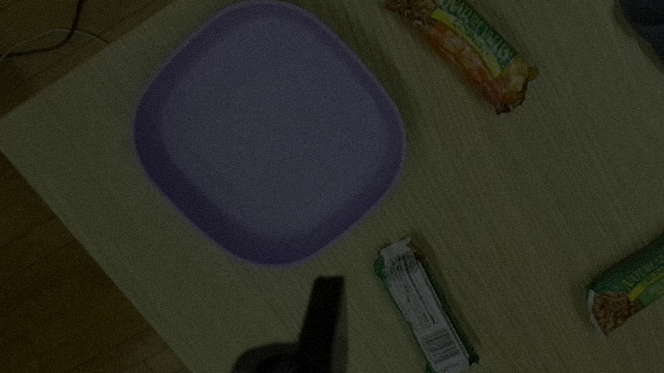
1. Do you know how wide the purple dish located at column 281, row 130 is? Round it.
19 centimetres.
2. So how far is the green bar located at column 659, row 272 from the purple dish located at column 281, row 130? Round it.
33 centimetres.
